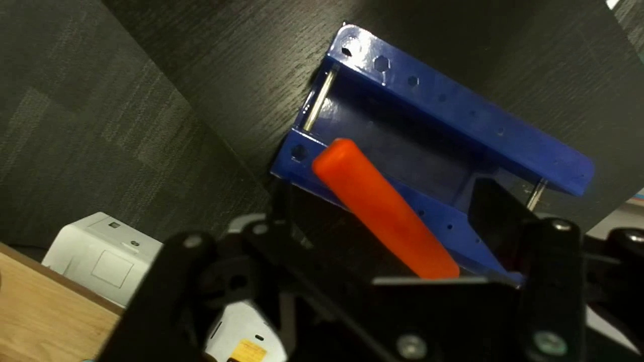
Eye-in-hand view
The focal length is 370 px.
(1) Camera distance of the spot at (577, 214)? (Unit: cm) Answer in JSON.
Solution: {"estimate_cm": 33.9}
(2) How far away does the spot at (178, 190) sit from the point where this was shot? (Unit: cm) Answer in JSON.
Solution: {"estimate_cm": 130.6}
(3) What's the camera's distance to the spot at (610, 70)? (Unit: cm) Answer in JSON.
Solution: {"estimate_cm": 32.1}
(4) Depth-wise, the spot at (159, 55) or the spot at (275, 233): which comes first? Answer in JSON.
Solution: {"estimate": "spot at (275, 233)"}
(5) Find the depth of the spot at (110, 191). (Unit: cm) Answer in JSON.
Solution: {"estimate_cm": 128.8}
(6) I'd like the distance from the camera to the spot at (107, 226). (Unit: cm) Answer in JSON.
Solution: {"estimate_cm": 123.3}
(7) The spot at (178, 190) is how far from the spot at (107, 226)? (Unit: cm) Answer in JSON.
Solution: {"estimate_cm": 25.0}
